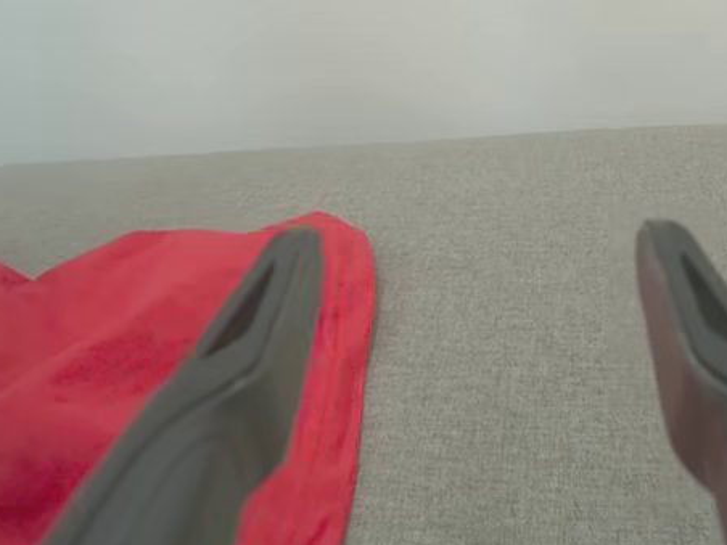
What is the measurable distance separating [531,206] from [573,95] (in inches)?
10.48

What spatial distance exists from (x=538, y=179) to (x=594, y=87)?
23.6 cm

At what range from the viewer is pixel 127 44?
2.182ft

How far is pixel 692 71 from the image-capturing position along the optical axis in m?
0.559

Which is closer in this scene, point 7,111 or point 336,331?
point 336,331

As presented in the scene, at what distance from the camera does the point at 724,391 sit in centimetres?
7.8

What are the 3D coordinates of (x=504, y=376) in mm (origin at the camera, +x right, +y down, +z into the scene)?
(48, 35, 270)

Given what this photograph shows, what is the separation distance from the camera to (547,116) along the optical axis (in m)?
0.610

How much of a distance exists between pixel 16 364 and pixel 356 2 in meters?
0.402

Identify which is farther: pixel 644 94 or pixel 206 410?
pixel 644 94

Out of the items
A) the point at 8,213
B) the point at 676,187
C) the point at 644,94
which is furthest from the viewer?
the point at 644,94

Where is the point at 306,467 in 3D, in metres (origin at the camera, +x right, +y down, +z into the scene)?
(-0.015, 0.056, 0.248)

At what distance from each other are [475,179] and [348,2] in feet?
0.855

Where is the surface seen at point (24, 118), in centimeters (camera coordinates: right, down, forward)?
(-29.0, -13.6, 73.0)

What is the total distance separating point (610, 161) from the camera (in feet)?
1.301

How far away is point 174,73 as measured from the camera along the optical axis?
669 mm

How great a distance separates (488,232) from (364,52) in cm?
31.5

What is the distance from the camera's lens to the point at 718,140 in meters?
0.399

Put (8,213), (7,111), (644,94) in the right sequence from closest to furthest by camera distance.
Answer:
(8,213)
(644,94)
(7,111)

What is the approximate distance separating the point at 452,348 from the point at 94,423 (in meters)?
0.117

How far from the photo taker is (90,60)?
68.2 centimetres

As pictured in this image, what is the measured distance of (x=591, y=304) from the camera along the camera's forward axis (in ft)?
0.960
